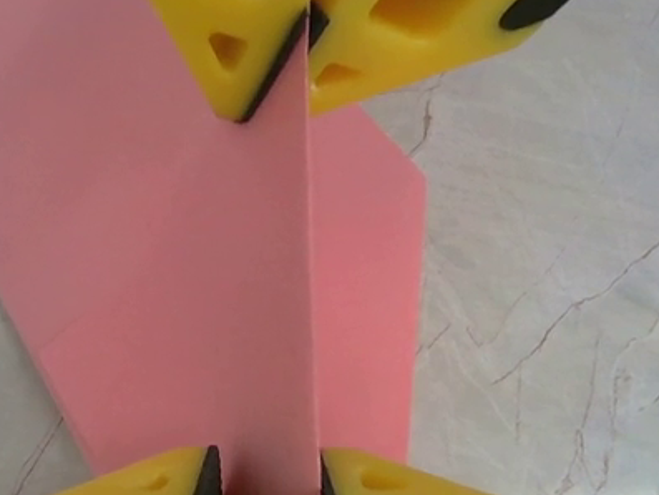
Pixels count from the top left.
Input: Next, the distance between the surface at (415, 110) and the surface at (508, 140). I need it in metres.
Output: It's about 0.025 metres.
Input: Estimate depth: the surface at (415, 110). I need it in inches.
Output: Looks like 6.7 inches.
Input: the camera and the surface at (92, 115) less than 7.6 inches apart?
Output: Yes.
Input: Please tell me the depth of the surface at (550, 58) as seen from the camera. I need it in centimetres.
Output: That's 18.7 centimetres.
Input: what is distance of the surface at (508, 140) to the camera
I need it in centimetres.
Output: Estimated at 17.0 centimetres.
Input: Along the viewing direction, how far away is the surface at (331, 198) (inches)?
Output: Roughly 6.0 inches.
